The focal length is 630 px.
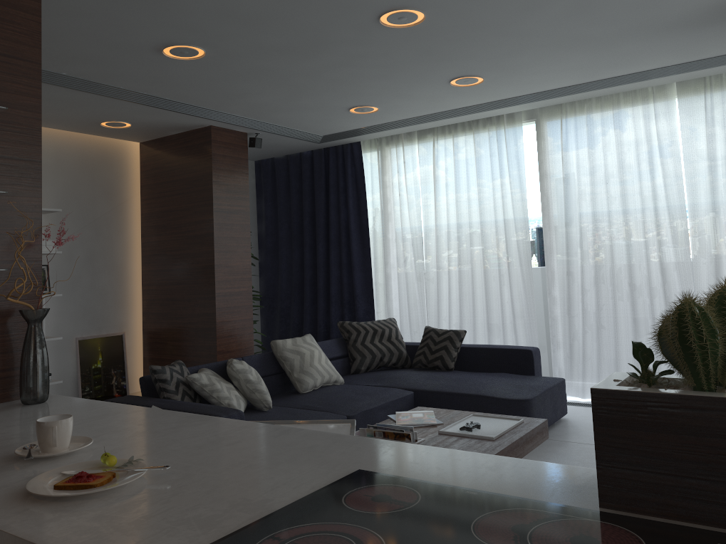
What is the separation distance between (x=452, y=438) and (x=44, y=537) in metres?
2.33

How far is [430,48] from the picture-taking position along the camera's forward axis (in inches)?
151

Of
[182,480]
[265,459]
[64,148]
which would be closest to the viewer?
[182,480]

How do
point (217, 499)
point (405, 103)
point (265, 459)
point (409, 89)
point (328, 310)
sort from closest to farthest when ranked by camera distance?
point (217, 499) → point (265, 459) → point (409, 89) → point (405, 103) → point (328, 310)

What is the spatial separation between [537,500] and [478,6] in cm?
276

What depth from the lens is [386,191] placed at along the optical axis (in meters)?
6.56

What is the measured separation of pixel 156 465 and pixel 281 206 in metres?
5.90

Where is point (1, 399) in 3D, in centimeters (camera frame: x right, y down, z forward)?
(-134, 47, 237)

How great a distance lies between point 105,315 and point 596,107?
15.9 feet

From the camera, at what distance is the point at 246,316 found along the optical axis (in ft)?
19.3

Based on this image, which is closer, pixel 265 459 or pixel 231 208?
pixel 265 459

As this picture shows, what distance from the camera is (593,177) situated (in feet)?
17.3

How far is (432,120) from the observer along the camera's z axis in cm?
579

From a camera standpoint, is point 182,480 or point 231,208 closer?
point 182,480

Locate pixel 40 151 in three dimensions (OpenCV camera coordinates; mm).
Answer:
(-1293, -484, 2493)

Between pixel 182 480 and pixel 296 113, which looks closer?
pixel 182 480

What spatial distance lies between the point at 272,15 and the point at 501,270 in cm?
345

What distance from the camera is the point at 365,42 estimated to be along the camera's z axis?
12.1 ft

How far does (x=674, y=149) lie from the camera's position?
4.93 m

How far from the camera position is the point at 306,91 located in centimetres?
466

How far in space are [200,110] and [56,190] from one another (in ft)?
5.37

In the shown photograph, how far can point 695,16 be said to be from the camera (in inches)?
138

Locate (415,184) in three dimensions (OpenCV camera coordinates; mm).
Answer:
(535, -893, 6337)
